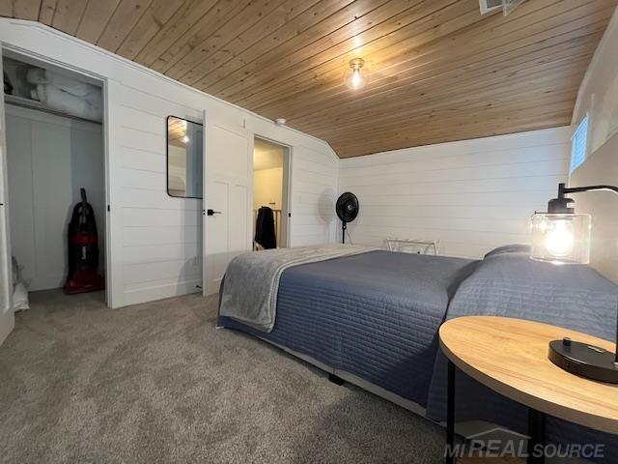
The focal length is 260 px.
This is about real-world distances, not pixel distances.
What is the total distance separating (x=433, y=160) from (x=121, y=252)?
411cm

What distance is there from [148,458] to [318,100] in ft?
10.9

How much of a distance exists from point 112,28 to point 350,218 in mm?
3582

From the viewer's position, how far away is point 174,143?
9.55ft

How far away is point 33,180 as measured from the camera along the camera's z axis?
2.99 metres

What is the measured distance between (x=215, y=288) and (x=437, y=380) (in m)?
2.61

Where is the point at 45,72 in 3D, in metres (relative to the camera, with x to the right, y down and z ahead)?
(-2.58, -1.56, 2.56)

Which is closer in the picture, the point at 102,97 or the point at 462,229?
the point at 102,97

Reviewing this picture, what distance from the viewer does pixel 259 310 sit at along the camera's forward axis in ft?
5.72

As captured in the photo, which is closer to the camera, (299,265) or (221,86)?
(299,265)

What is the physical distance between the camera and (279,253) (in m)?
2.08

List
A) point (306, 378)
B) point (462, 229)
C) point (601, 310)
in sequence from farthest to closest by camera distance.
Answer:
point (462, 229) → point (306, 378) → point (601, 310)

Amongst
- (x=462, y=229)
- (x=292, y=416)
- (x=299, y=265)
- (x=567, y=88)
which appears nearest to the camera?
(x=292, y=416)

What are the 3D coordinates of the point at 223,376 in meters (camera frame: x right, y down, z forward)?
(-0.49, 0.83, 1.50)

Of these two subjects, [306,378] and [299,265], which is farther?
[299,265]

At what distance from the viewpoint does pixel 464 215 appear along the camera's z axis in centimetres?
363

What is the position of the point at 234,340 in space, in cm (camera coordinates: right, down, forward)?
(-55, 80, 193)

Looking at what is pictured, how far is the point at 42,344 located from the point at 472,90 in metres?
4.20

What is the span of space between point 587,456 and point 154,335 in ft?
7.61

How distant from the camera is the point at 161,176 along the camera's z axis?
2787mm

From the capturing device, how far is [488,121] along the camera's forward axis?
3.17 meters

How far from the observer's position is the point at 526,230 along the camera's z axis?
3219 mm

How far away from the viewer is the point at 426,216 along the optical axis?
156 inches
